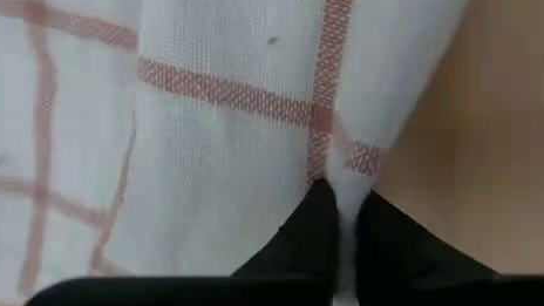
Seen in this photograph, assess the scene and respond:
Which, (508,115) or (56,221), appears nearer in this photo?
(508,115)

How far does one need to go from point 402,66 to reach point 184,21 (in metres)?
0.063

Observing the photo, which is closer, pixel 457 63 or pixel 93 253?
pixel 457 63

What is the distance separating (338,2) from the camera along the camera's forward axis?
10.0 cm

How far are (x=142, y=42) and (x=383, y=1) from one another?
0.072 meters

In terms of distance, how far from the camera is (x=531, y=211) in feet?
0.365

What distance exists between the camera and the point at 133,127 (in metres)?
0.129

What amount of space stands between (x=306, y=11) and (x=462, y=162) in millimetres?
65

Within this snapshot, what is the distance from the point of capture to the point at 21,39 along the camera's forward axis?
13.2 centimetres

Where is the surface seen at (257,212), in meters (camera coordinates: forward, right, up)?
(0.123, -0.004, -0.019)

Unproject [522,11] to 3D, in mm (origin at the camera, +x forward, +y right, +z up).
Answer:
(95, 68, 39)

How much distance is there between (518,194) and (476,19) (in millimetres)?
55

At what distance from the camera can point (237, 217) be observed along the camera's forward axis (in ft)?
0.411

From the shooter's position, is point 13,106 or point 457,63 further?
point 13,106

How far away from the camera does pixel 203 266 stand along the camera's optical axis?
0.134 m

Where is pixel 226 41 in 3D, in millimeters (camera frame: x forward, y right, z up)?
(110, -13, 32)

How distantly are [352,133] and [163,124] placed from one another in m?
0.058

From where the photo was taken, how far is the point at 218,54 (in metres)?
0.111

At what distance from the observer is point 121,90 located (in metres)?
0.128

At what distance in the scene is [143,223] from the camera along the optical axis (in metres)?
0.135
